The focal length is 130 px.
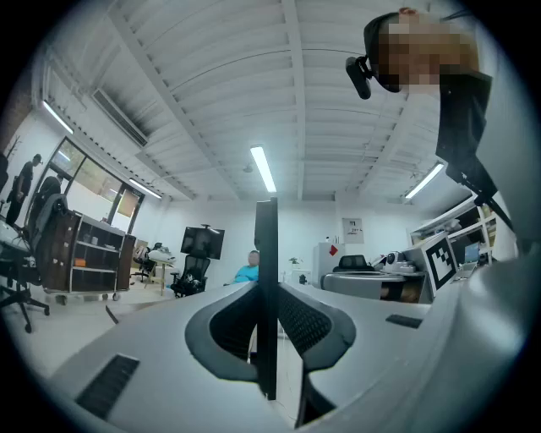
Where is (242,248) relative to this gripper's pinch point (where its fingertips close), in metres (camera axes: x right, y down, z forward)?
(-0.769, 0.873, 3.179)

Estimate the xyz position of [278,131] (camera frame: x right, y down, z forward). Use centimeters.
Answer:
(12.1, -127.7, 178.0)

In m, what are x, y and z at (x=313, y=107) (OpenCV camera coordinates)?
(0.577, -1.440, 1.392)

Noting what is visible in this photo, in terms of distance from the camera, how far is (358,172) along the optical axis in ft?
7.801

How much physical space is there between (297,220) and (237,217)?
168.4 cm

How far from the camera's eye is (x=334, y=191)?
3.162 m

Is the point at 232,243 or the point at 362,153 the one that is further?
the point at 232,243

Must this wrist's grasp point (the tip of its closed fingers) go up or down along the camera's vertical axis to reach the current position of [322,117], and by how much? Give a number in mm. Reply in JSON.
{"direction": "up", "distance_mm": 1433}

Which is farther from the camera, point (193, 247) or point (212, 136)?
point (193, 247)

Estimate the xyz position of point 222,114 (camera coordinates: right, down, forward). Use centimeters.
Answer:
(-70.5, -145.8, 153.3)

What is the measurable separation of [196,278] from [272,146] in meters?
3.018

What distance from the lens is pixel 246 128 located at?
1.749 m

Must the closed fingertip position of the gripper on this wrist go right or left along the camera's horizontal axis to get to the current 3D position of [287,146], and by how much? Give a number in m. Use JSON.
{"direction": "right", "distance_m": 0.286}

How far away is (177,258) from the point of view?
3.227m

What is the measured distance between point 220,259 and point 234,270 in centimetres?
50.4

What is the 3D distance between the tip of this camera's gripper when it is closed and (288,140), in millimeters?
2224

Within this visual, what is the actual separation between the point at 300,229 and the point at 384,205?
254.2 centimetres

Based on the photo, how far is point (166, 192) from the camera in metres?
3.343

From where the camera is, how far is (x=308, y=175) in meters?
2.715

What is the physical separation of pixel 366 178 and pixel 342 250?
1.733 meters

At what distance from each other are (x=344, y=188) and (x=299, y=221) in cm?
145.3

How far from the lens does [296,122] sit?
1.612 m

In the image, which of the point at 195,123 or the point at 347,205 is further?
the point at 347,205

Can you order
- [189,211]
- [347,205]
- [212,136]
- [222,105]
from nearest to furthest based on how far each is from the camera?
1. [222,105]
2. [212,136]
3. [347,205]
4. [189,211]

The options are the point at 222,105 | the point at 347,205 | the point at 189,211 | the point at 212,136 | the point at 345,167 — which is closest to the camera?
the point at 222,105

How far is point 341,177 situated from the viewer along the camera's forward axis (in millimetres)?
2618

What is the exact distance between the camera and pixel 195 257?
104.59 inches
